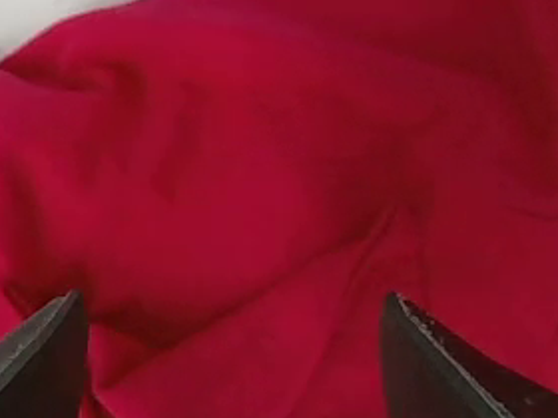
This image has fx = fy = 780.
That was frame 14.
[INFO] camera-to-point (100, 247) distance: 22.8 cm.
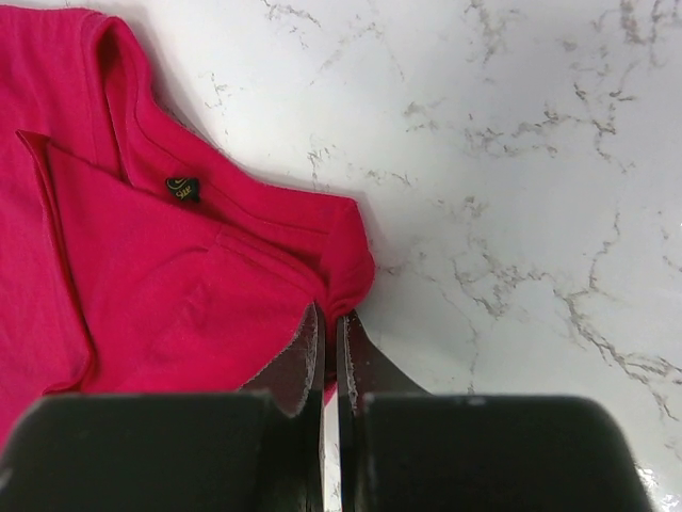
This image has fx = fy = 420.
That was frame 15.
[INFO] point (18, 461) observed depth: 3.1 cm.
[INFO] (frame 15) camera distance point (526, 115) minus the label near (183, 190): -6.6 cm.
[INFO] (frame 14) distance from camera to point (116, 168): 22.0 cm.
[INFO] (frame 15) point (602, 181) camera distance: 10.5 cm.
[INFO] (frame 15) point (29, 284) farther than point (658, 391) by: 17.8 cm.
